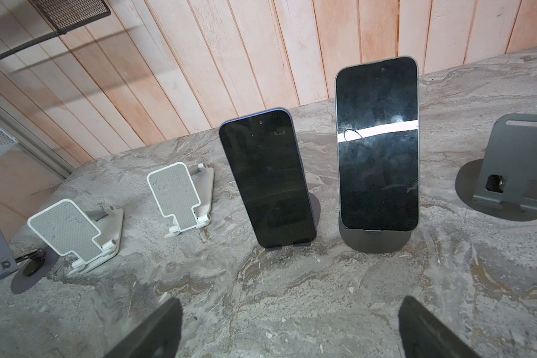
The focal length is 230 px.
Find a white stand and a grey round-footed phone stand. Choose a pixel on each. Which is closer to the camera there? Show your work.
White stand: pixel (83, 237), depth ≈ 35.1 cm
Grey round-footed phone stand: pixel (364, 241), depth ≈ 26.5 cm
Comparison: 26.5 < 35.1
Closer: grey round-footed phone stand
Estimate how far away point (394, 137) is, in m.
0.205
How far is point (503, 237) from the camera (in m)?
0.227
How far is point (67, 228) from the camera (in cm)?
34.1
